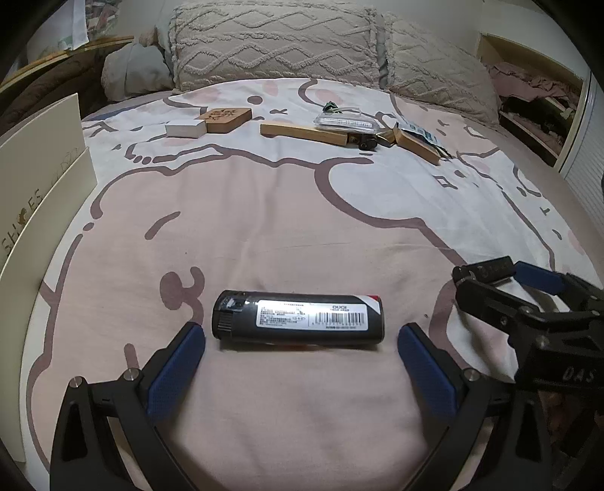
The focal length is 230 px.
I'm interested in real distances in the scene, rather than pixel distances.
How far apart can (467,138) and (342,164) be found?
0.382 meters

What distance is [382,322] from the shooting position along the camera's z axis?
0.100 m

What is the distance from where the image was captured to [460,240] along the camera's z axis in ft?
0.480

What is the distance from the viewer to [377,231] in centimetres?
14.5

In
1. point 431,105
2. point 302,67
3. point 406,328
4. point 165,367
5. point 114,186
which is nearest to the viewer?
point 165,367

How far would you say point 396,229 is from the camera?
14.7 cm

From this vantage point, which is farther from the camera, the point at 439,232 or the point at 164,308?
the point at 439,232

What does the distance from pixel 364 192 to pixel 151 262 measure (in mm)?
161

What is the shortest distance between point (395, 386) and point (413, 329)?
0.027m

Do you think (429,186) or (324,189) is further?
(429,186)

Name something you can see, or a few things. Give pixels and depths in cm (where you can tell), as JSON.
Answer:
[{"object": "bed", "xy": [287, 212], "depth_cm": 15.3}, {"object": "black lighter", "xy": [298, 316], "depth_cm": 9.9}, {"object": "cream box", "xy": [36, 166]}]

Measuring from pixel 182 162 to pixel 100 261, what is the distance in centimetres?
13.0

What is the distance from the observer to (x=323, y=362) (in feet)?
0.308

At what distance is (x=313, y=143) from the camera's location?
0.225 m

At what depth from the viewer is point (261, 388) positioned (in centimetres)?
8.5

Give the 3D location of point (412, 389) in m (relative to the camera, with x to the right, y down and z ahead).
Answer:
(0.051, 0.059, 0.084)

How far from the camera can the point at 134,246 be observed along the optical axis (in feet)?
0.419

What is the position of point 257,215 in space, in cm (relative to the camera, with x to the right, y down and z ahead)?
(-2.8, -2.9, 15.0)
